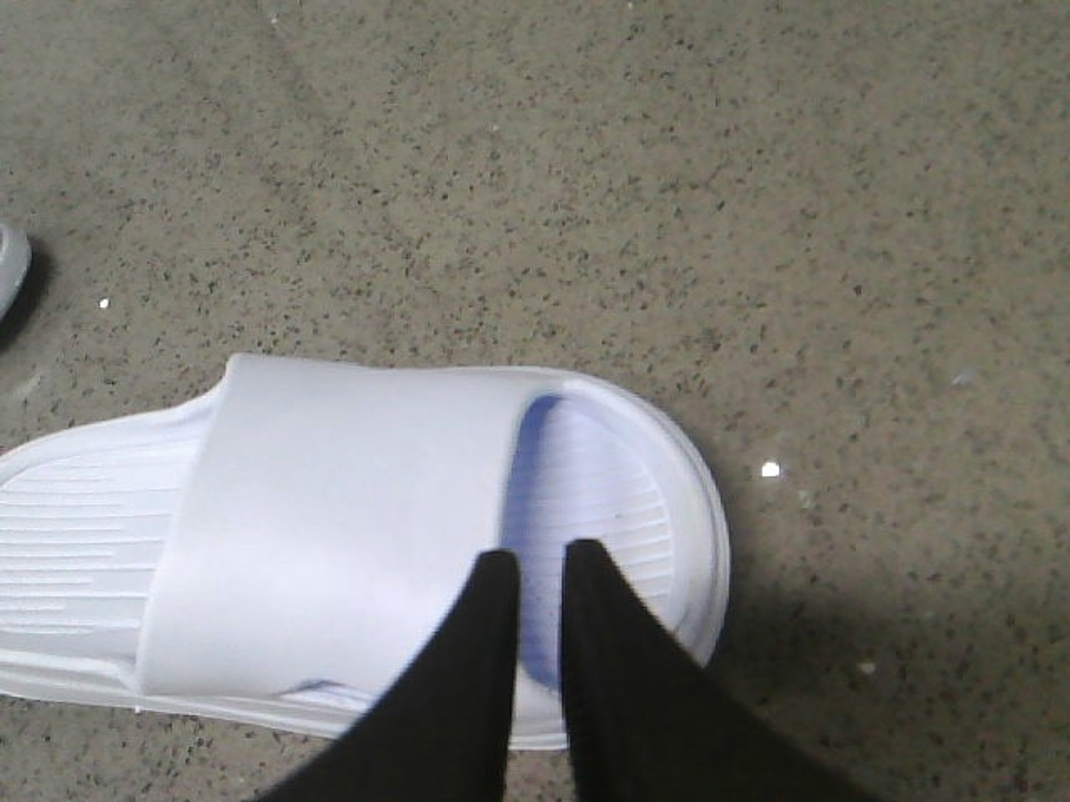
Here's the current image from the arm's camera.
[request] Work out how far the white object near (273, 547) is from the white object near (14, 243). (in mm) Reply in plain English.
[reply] Somewhere around 241 millimetres.
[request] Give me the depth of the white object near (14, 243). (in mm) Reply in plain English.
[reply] Maybe 339 millimetres.
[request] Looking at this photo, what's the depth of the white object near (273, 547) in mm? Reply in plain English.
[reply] Roughly 182 millimetres from the viewpoint.
